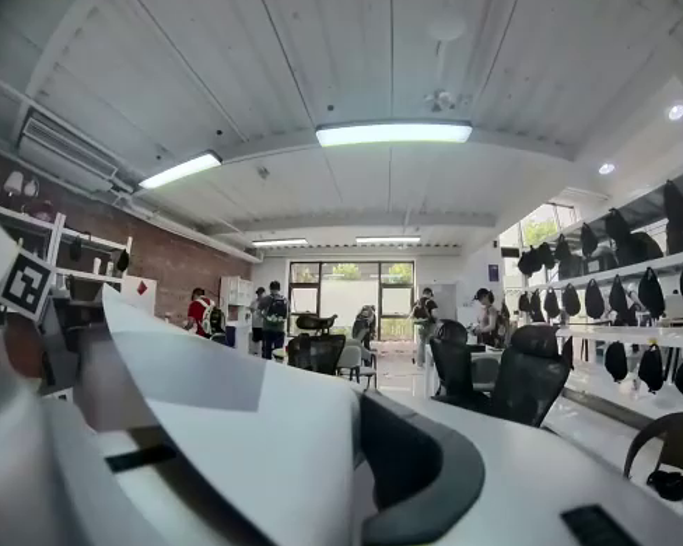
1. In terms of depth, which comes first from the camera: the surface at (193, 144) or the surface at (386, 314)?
surface at (193, 144)
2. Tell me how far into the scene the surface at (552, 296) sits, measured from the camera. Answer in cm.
127
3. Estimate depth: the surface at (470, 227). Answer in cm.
318
